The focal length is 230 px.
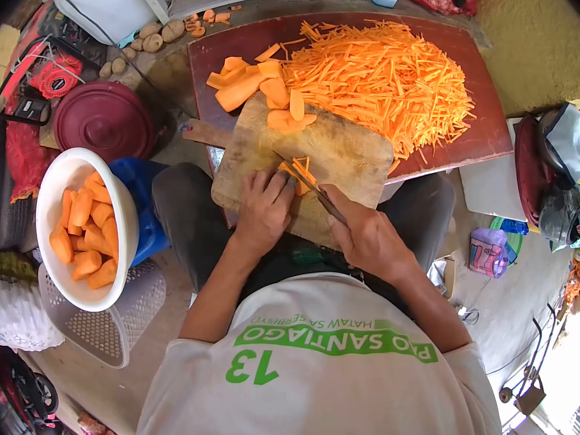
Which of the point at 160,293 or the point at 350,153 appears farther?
the point at 160,293

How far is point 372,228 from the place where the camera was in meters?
0.286

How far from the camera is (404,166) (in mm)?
436

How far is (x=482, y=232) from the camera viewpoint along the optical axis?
2.814ft

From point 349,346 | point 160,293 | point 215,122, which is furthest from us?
point 160,293

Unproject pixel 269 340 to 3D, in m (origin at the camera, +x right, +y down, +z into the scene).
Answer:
(-0.023, 0.136, 0.232)

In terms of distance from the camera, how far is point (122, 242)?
34.6 centimetres

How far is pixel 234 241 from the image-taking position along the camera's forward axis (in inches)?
14.56

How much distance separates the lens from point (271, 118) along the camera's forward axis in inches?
15.05

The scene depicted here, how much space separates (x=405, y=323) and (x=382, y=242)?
12.1 cm

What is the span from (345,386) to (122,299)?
2.132ft

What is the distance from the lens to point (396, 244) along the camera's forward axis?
29.6 centimetres

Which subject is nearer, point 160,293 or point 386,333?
point 386,333

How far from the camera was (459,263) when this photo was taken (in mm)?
939

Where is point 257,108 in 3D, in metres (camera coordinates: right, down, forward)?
(-0.058, -0.198, 0.384)

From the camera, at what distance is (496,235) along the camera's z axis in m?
0.795

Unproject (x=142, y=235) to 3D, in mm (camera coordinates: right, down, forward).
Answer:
(-365, 41, 489)

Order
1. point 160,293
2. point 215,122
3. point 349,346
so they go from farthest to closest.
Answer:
point 160,293 → point 215,122 → point 349,346

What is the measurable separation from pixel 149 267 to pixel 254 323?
2.411 ft

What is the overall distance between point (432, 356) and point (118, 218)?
534 mm

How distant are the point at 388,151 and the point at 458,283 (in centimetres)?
100.8

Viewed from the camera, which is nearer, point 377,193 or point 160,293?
point 377,193

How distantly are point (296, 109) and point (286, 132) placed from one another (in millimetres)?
46
